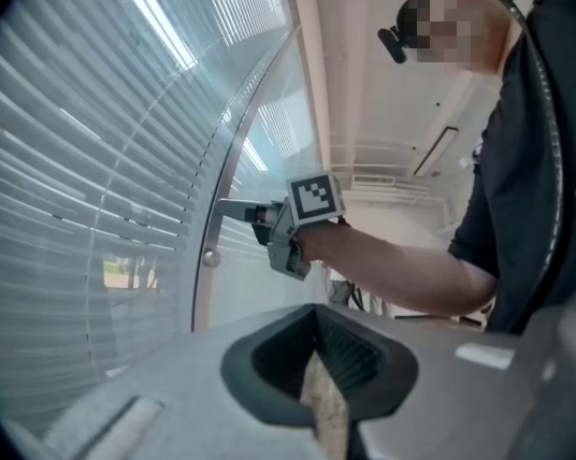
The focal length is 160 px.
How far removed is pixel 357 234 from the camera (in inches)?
8.66

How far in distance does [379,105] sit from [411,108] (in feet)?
1.642

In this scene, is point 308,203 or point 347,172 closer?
point 308,203

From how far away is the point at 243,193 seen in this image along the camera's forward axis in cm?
43.4

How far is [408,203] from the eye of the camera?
2.989 meters

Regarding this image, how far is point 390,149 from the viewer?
102.15 inches

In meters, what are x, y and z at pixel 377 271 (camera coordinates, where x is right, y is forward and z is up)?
(0.122, 0.200, -0.058)

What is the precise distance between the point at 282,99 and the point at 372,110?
231.4 cm

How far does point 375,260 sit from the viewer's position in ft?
0.664

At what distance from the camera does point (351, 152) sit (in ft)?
9.628

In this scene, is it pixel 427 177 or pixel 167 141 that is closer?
pixel 167 141

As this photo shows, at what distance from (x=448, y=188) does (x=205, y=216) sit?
4.468 m

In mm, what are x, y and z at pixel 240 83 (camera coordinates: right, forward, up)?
(-136, 339, 390)

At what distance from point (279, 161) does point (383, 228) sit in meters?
3.164

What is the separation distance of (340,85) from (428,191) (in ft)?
9.127

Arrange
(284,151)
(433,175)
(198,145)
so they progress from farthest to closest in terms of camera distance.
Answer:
1. (433,175)
2. (284,151)
3. (198,145)

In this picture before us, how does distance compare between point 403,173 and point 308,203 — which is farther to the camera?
point 403,173

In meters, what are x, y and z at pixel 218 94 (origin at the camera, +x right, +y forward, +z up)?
(-0.161, 0.286, 0.301)

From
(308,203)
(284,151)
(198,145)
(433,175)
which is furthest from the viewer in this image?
(433,175)

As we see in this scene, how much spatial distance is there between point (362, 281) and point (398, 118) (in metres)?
3.061

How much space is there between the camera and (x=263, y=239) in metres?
0.266

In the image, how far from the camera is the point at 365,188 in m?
3.137

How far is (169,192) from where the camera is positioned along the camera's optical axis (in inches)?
9.19
